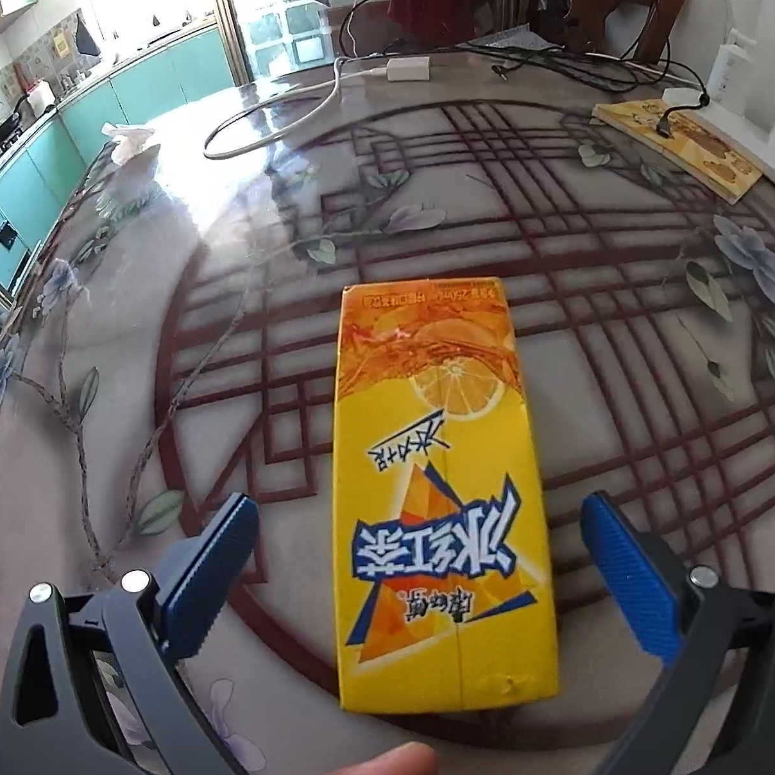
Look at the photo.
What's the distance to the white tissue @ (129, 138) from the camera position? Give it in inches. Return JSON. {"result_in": 11.1}
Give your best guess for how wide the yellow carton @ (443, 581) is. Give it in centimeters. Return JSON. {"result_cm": 5.4}
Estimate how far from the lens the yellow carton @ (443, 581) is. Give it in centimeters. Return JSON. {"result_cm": 8.8}
